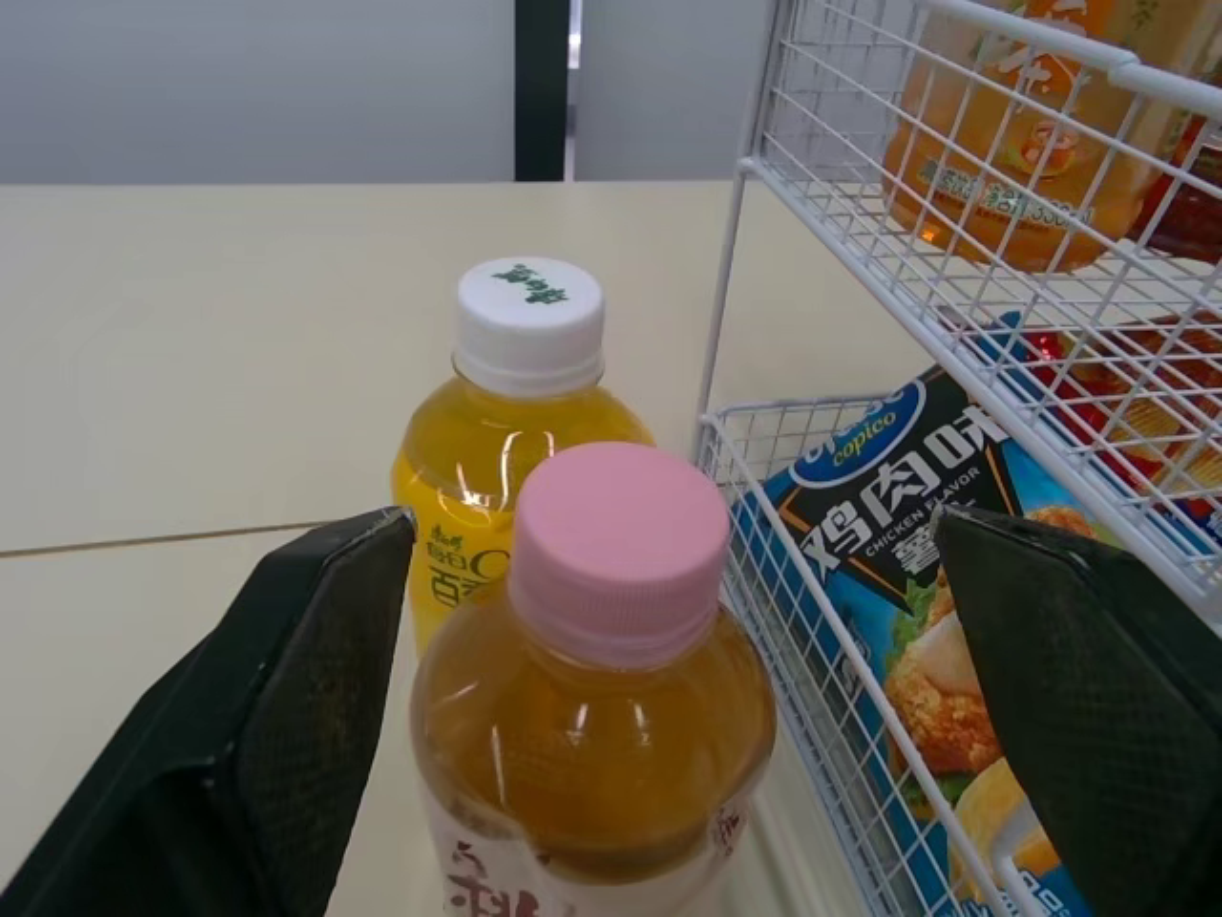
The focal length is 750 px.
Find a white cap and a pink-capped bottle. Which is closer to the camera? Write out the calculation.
White cap: at (529, 329), depth ≈ 14.0 cm
Pink-capped bottle: at (606, 726), depth ≈ 10.5 cm
Comparison: 10.5 < 14.0
Closer to the camera: pink-capped bottle
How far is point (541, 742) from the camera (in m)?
0.106
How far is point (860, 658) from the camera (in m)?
0.202
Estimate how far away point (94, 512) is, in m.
0.301
